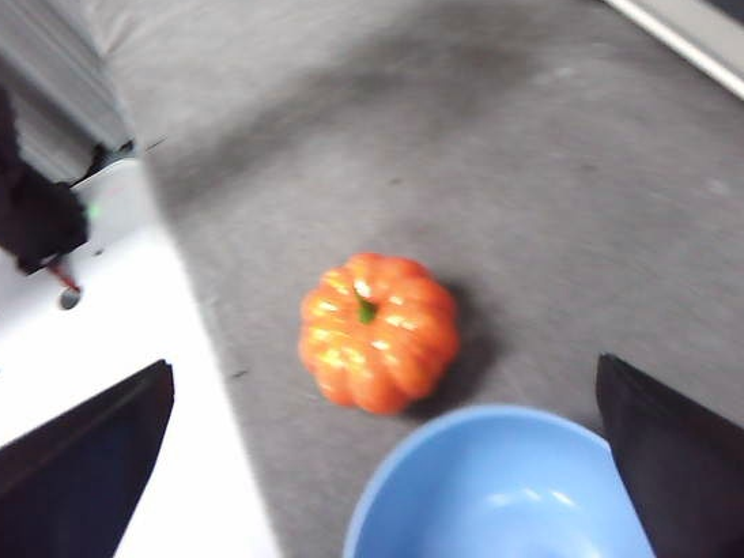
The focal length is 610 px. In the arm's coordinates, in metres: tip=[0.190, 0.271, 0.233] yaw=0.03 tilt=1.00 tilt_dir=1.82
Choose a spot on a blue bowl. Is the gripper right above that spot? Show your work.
Blue bowl: at (490, 482)
Going straight down, the gripper lands at: (525, 533)
Offset right in the image: about -0.012 m
Offset up in the image: about 0.020 m
Image right, in the arm's axes = (cos(yaw), sin(yaw)) = (cos(0.03), sin(0.03)) = (1.000, 0.030)
Image up, in the arm's axes = (-sin(yaw), cos(yaw)) = (-0.030, 1.000)
Move = offset right * image right + offset up * image up = -0.012 * (1.000, 0.030) + 0.020 * (-0.030, 1.000) = (-0.013, 0.020) m
Goal = tip + move = (0.190, 0.271) + (-0.013, 0.020) = (0.177, 0.291) m
Length of the move = sqrt((-0.013)^2 + 0.020^2) = 0.024 m
Lined up (within 0.02 m)? 0.024 >= 0.02, so no
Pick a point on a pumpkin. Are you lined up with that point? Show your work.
Pumpkin: at (378, 343)
Going straight down, the gripper lands at: (525, 533)
Offset right in the image: about -0.054 m
Offset up in the image: about 0.078 m
Image right, in the arm's axes = (cos(yaw), sin(yaw)) = (cos(0.03), sin(0.03)) = (1.000, 0.030)
Image up, in the arm's axes = (-sin(yaw), cos(yaw)) = (-0.030, 1.000)
Move = offset right * image right + offset up * image up = -0.054 * (1.000, 0.030) + 0.078 * (-0.030, 1.000) = (-0.056, 0.076) m
Goal = tip + move = (0.190, 0.271) + (-0.056, 0.076) = (0.134, 0.347) m
Length of the move = sqrt((-0.056)^2 + 0.076^2) = 0.094 m
Lined up (within 0.02 m)? 0.094 >= 0.02, so no
